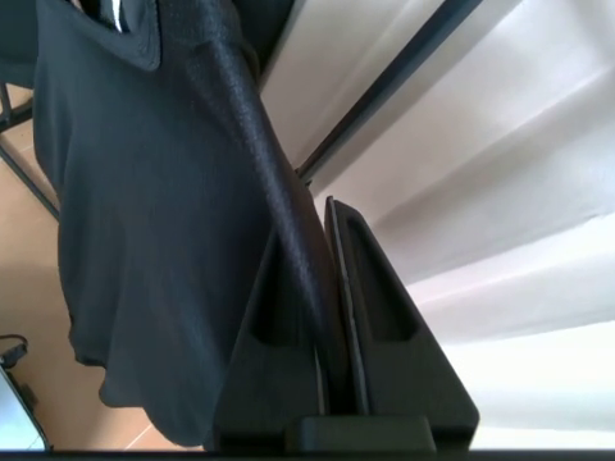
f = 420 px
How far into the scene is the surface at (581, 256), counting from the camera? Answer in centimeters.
52.7 centimeters.
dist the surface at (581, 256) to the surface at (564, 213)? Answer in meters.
Approximately 0.064 meters.
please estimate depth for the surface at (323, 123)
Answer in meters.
Maybe 0.695 meters.
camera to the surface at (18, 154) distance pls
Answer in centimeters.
About 109.4 centimeters.
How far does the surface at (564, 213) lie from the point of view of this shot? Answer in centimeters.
Its depth is about 51.0 centimeters.
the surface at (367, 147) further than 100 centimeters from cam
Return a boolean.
False
